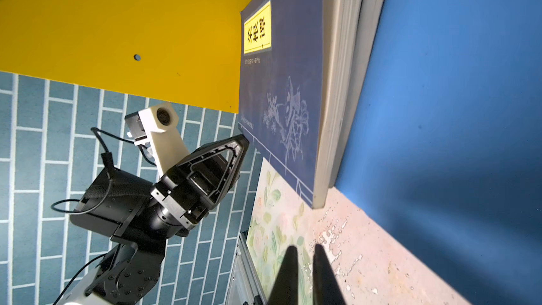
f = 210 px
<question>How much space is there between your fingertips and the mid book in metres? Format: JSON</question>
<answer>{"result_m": 0.110}</answer>
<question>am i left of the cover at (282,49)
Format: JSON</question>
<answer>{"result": false}</answer>
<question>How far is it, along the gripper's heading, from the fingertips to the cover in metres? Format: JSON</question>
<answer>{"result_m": 0.100}</answer>
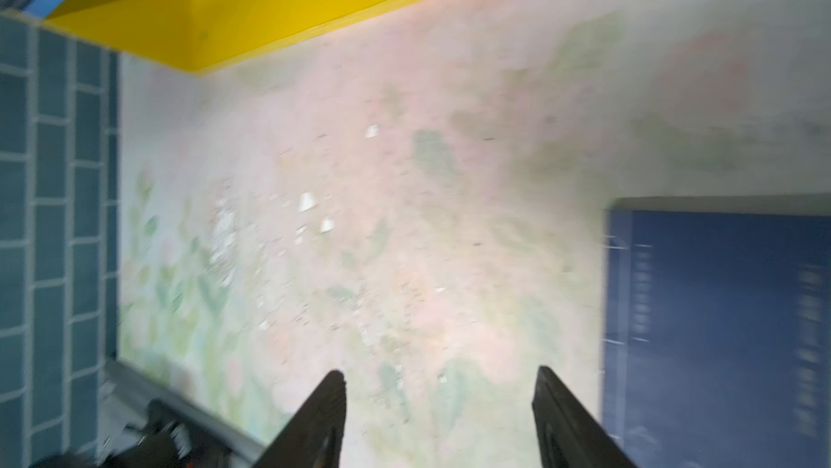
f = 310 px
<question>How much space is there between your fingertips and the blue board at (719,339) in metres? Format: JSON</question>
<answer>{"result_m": 0.147}</answer>
